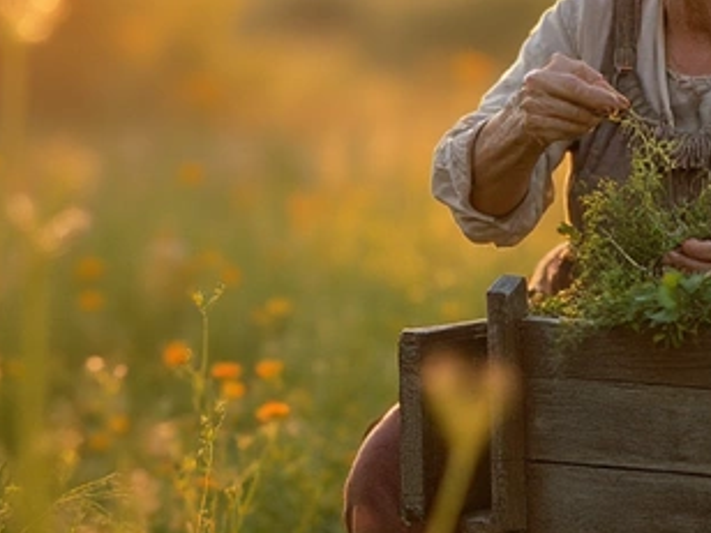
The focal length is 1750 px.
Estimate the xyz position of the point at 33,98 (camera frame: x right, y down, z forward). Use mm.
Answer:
(-3344, -1753, 18310)

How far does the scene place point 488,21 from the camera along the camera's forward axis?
92.4 feet

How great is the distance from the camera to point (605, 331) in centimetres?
253

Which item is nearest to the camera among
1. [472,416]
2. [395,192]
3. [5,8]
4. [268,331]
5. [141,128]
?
[472,416]

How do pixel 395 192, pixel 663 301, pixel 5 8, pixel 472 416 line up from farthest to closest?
pixel 395 192, pixel 5 8, pixel 663 301, pixel 472 416

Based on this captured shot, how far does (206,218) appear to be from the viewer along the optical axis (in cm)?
795

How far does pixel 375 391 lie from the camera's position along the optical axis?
4.97 meters

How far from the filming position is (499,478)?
263cm

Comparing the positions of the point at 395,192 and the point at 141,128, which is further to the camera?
the point at 141,128

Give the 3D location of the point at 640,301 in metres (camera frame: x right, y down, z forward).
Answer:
(0.40, 0.05, 2.45)

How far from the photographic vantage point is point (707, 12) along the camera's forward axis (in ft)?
10.8

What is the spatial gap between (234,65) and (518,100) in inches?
670

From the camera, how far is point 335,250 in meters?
7.10

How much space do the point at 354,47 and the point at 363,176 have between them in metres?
19.8

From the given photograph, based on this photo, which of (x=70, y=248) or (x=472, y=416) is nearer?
(x=472, y=416)

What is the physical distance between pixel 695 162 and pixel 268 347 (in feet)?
8.21

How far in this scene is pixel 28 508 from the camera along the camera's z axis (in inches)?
127

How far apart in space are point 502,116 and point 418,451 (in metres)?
0.65

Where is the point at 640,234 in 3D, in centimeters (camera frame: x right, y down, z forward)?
(44, -5, 267)

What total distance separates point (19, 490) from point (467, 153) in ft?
3.24

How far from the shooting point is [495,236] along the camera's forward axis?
3255mm

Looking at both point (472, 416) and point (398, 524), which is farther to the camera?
point (398, 524)

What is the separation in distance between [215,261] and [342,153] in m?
3.31
